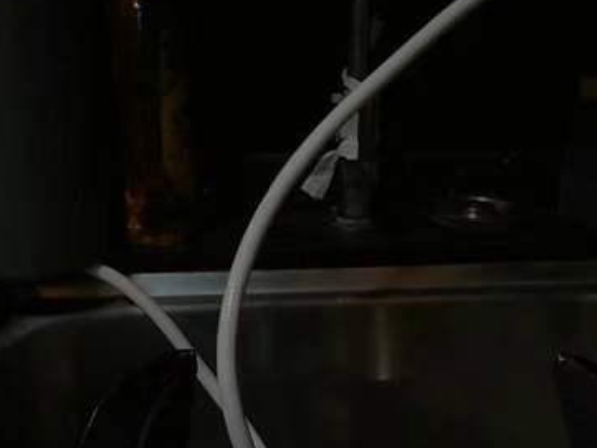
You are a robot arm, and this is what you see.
How far back from the lens is the surface at (326, 222)?
(a) 26.2 centimeters
(b) 55.6 centimeters
(c) 12.4 centimeters
(d) 118.1 centimeters

b

Figure out whether the surface at (235, 334) or the surface at (445, 295) is nearer the camera.
(a) the surface at (445, 295)
(b) the surface at (235, 334)

b

At what distance from the camera does the surface at (108, 359) appear?
(a) 27.5 centimeters
(b) 47.8 centimeters

b

